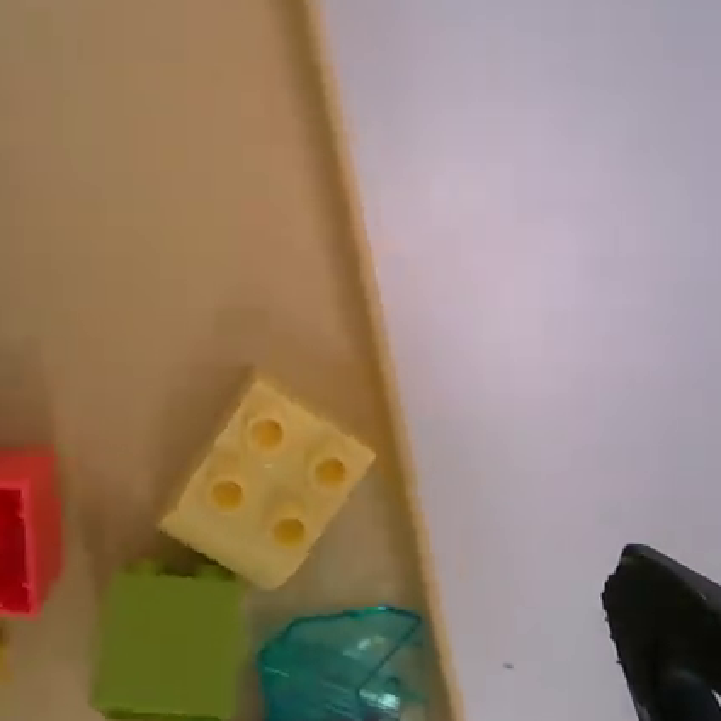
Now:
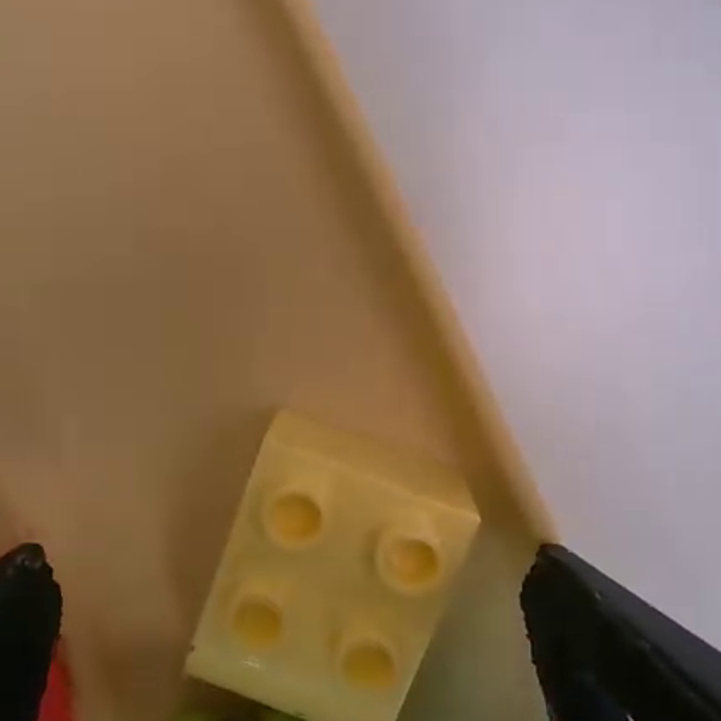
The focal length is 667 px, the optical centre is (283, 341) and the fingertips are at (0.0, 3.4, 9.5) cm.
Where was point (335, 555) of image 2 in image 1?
[285, 461]
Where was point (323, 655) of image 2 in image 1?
[260, 524]
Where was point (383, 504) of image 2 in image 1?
[322, 435]
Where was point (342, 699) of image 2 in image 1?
[263, 554]
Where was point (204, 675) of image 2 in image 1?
[170, 531]
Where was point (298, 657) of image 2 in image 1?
[245, 521]
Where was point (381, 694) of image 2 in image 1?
[290, 553]
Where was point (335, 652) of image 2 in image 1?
[269, 522]
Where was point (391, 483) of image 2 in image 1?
[331, 424]
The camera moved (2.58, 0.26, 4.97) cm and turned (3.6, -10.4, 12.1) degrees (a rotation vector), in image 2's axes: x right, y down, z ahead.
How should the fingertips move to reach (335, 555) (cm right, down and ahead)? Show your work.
In image 1: (285, 461)
Lens distortion: small
Without the rotation = (285, 461) rotated by (-3.6, 10.4, -12.1) degrees = (438, 491)
Parallax in x = 438 - 335 = 103 px
Pixels from centre = 438 - 283 = 155 px
Depth = (focal length * move right - pixels from centre * move ahead) / parallax = (667 * 2.58 - 155 * 4.97) / 103 = (1720.86 - 770.35) / 103 = 950.51 / 103 = 9.2 cm
Right of the camera = (x - centre x) * depth / focal length = (335 - 283) * 9.2 / 667 = 0.7 cm
Down from the camera = (y - centre y) * depth / focal length = (555 - 341) * 9.2 / 667 = 3.0 cm
From the fingertips = (right, down, depth) - fingertips = (0.7, 3.0, 9.2) - (0.0, 3.4, 9.5) = (0.7, -0.4, -0.3) cm
Is that point where the fingertips would close? yes
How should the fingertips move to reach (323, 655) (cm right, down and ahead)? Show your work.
In image 1: (260, 524)
Lens distortion: small
Without the rotation = (260, 524) rotated by (-3.6, 10.4, -12.1) degrees = (427, 561)
Parallax in x = 427 - 323 = 104 px
Pixels from centre = 427 - 283 = 144 px
Depth = (focal length * move right - pixels from centre * move ahead) / parallax = (667 * 2.58 - 144 * 4.97) / 104 = (1720.86 - 715.68) / 104 = 1005.18 / 104 = 9.7 cm
Right of the camera = (x - centre x) * depth / focal length = (323 - 283) * 9.7 / 667 = 0.6 cm
Down from the camera = (y - centre y) * depth / focal length = (655 - 341) * 9.7 / 667 = 4.6 cm
From the fingertips = (right, down, depth) - fingertips = (0.6, 4.6, 9.7) - (0.0, 3.4, 9.5) = (0.6, 1.2, 0.2) cm
Is that point where the fingertips would close? maybe
